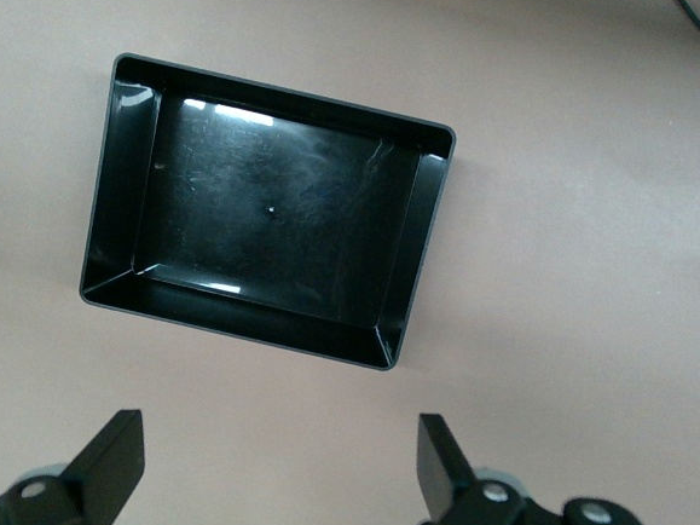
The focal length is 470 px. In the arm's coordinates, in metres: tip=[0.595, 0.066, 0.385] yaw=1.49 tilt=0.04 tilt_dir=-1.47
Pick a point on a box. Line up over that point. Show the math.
Box: at (108, 241)
Going straight down, the gripper lands at: (315, 265)
Gap right in the image ≈ -0.216 m
Gap up in the image ≈ 0.036 m
Image right, in the arm's axes = (cos(yaw), sin(yaw)) = (cos(1.49), sin(1.49)) = (0.081, 0.997)
Image up, in the arm's axes = (-sin(yaw), cos(yaw)) = (-0.997, 0.081)
Move = gap right × image right + gap up × image up = -0.216 × (0.081, 0.997) + 0.036 × (-0.997, 0.081) = (-0.053, -0.212) m
New position = tip + move = (0.595, 0.066) + (-0.053, -0.212) = (0.542, -0.146) m
Length of the move = √((-0.053)² + (-0.212)²) = 0.219 m
Lined up already (within 0.02 m)? 0.219 ≥ 0.02, so no
